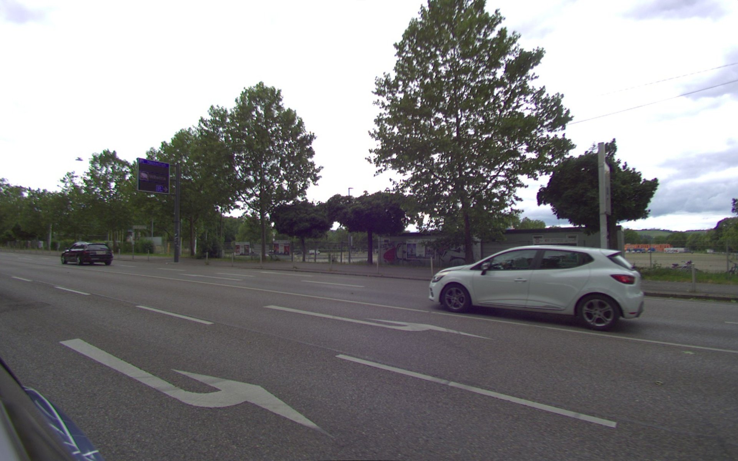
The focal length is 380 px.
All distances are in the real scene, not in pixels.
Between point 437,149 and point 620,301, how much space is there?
12.7 meters

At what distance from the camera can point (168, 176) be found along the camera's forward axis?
29947 mm

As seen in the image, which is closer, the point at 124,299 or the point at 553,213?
the point at 124,299

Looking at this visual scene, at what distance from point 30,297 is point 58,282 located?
4.27m

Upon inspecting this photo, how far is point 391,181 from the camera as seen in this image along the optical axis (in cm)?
1967

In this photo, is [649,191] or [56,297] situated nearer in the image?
[56,297]

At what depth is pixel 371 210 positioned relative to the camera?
22125 mm

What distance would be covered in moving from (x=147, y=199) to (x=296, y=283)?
1077 inches

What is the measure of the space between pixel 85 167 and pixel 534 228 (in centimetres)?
5079

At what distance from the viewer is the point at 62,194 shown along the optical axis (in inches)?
2076

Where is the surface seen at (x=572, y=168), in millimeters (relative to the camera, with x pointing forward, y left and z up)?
(16847, -9183, 2604)

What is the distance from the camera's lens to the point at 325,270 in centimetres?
2106

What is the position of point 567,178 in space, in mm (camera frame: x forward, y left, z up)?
(17305, -9235, 2241)

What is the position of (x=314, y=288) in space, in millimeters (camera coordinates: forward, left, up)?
(11843, 1519, -1776)

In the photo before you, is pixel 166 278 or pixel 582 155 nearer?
pixel 166 278

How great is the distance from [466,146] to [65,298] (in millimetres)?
16661

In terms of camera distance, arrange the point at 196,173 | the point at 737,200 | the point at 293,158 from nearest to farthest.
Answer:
the point at 293,158 < the point at 196,173 < the point at 737,200

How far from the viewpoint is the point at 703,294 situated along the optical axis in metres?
5.72

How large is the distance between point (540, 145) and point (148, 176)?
2686cm

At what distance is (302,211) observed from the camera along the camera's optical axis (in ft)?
93.5

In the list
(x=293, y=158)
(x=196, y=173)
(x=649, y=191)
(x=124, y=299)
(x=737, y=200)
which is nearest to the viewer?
(x=124, y=299)

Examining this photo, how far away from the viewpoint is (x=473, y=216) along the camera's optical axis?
784 inches

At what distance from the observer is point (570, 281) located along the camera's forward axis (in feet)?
22.1
